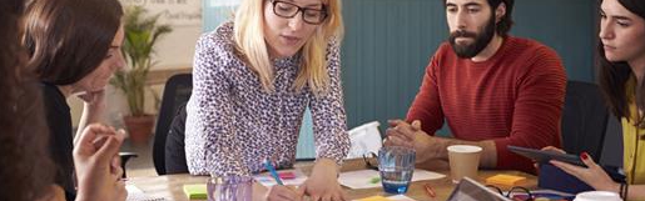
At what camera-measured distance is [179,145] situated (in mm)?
2829

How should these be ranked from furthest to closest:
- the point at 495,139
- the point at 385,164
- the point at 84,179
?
the point at 495,139
the point at 385,164
the point at 84,179

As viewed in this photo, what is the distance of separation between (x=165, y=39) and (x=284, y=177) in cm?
563

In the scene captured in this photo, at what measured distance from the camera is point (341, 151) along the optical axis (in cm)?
254

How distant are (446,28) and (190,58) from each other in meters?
3.73

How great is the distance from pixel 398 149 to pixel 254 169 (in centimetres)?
49

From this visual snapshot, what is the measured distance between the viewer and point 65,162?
6.02 feet

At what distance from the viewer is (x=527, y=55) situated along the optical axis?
3159 millimetres

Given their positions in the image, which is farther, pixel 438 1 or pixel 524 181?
pixel 438 1

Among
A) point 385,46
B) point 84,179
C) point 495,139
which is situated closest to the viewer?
point 84,179

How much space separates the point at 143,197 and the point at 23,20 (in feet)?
4.06

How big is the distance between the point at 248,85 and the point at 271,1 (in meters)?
0.25

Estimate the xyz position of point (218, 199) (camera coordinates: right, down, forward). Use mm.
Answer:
(-211, 201, 1789)

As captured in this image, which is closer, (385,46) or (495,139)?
(495,139)

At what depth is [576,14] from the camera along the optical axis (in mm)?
5375

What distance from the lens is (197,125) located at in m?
2.40

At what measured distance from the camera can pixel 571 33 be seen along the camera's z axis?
17.6ft

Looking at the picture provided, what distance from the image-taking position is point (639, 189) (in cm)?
204

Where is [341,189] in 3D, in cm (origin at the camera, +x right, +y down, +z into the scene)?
(5, 22, 218)

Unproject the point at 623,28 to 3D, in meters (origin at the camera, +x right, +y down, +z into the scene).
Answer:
(0.80, -0.19, 2.32)

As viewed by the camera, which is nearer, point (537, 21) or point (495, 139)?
point (495, 139)

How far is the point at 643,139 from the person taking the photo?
2.34m

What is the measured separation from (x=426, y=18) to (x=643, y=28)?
258 centimetres
